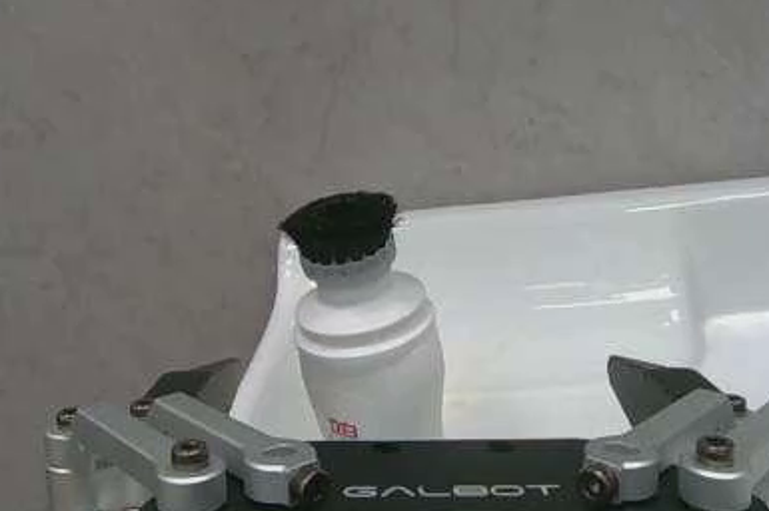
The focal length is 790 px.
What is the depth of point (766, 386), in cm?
35.8
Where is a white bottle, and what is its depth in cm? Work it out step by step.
Position in the image: (370, 352)
Edges: (296, 327), (433, 311)
Apparent size = sqrt((433 - 296)^2 + (327 - 311)^2) = 138 px
Physical size: about 3.7 cm
Distance = focal length * physical size / apparent size = 790 * 3.7 / 138 = 21.2 cm
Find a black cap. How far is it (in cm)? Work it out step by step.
Position in the image: (338, 230)
Edges: (289, 235), (392, 221)
Apparent size = sqrt((392 - 289)^2 + (235 - 221)^2) = 104 px
Physical size: about 2.7 cm
Distance = focal length * physical size / apparent size = 790 * 2.7 / 104 = 20.5 cm
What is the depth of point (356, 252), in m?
0.201
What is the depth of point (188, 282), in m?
0.466
